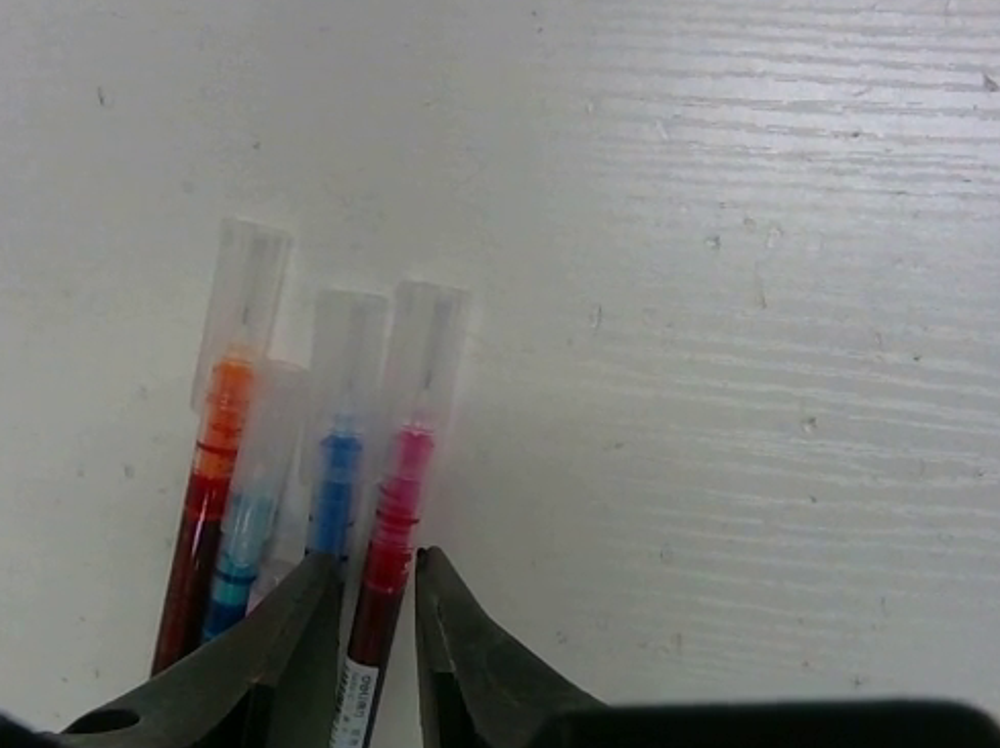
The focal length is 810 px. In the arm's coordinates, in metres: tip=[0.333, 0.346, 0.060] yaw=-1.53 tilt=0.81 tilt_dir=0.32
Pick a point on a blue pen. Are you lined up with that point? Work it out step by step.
Blue pen: at (348, 317)
Where the gripper would land if it went straight down: (414, 538)
Offset right in the picture: about -0.014 m
Offset up in the picture: about 0.047 m
Picture right, in the arm's axes = (cos(yaw), sin(yaw)) = (cos(-1.53), sin(-1.53)) = (0.041, -0.999)
Picture up, in the arm's axes = (-sin(yaw), cos(yaw)) = (0.999, 0.041)
Move = offset right * picture right + offset up * picture up = -0.014 * (0.041, -0.999) + 0.047 * (0.999, 0.041) = (0.046, 0.016) m
Goal = tip + move = (0.333, 0.346) + (0.046, 0.016) = (0.379, 0.362) m
Distance to move = sqrt(0.046^2 + 0.016^2) = 0.049 m
Lined up (within 0.02 m)? 0.049 >= 0.02, so no
